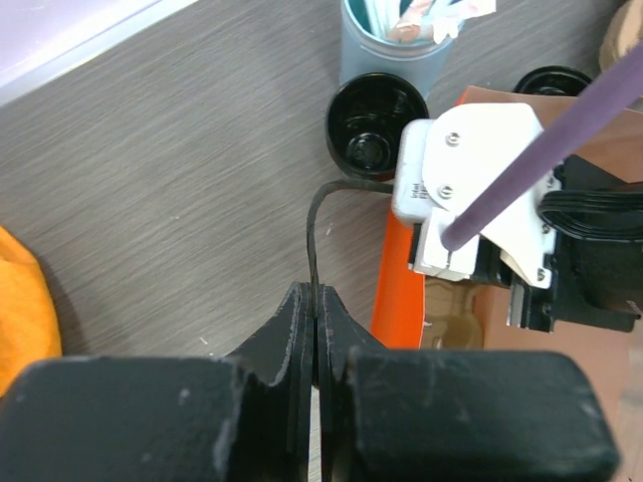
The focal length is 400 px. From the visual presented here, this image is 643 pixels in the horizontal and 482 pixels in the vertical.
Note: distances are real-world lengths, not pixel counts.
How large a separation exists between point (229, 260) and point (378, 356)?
433mm

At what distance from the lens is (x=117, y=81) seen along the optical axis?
47.6 centimetres

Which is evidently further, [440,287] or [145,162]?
[145,162]

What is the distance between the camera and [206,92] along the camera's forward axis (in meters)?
0.470

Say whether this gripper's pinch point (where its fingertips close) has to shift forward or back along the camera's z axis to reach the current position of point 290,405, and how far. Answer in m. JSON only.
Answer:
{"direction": "back", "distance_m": 0.102}

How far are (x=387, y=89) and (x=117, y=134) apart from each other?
0.328 m

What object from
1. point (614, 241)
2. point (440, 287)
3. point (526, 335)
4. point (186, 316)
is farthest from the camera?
point (186, 316)

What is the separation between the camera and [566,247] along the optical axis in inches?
6.63

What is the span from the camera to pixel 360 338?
9.0 centimetres

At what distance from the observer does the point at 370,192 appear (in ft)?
1.486

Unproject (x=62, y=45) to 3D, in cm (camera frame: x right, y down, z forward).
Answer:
(-32.1, -24.4, 48.2)

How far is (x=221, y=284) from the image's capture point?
0.451 metres

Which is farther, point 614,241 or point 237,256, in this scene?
point 237,256

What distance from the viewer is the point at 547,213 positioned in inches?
6.27

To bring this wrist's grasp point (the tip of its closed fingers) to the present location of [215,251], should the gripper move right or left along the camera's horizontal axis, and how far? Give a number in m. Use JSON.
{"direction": "left", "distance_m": 0.120}

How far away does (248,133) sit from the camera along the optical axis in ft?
1.522

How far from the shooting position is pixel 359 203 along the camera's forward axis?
1.485 feet

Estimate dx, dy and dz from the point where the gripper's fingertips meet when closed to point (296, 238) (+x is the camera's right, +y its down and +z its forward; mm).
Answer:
(-26, -24, 303)

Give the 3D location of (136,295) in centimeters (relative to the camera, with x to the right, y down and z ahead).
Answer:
(-21.5, 6.1, 45.4)

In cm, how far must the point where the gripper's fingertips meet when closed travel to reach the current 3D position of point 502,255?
7.6

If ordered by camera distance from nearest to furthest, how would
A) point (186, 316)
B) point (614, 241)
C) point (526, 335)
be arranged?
point (614, 241), point (526, 335), point (186, 316)

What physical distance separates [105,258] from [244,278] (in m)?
0.166

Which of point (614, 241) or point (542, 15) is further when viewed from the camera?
point (542, 15)

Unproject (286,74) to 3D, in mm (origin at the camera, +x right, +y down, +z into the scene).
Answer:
(-42, -200, 468)

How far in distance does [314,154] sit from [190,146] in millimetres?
148

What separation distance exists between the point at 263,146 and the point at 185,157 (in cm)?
9.4

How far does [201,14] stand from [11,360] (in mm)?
427
